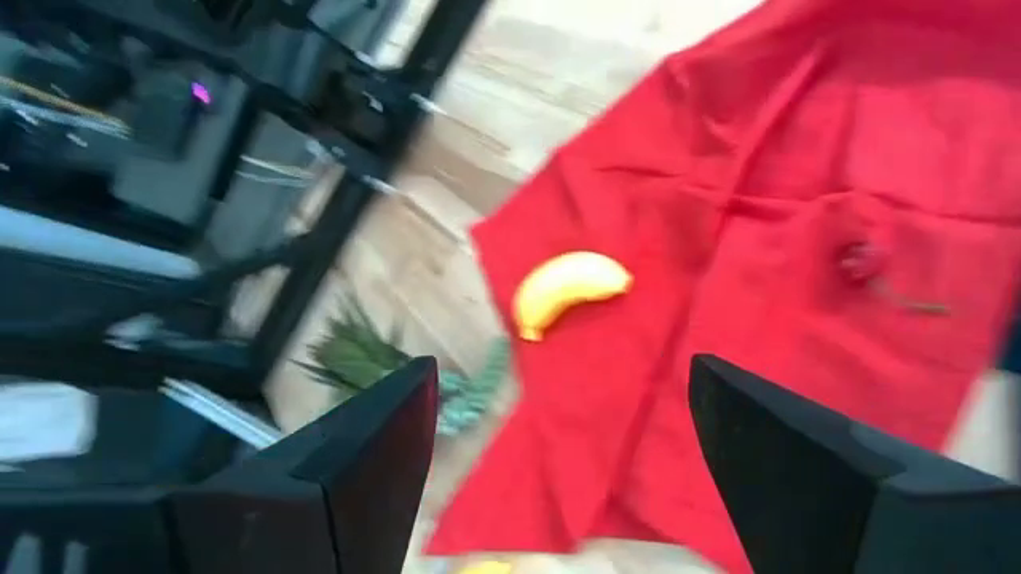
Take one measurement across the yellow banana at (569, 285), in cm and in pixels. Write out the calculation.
True size ≈ 8.7 cm
Endpoints: (515, 316), (614, 260)
Apparent size = √((614 - 515)² + (316 - 260)²) = 114 px
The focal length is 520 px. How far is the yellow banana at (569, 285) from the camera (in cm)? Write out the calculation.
Distance from the camera = focal length · true size / apparent size = 520 · 8.7 / 114 = 39.7 cm
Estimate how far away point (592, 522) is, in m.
0.330
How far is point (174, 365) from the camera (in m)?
0.573
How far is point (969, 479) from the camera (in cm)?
5.6
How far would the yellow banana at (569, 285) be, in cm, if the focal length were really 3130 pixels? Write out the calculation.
Distance from the camera = focal length · true size / apparent size = 3130 · 8.7 / 114 = 238.9 cm
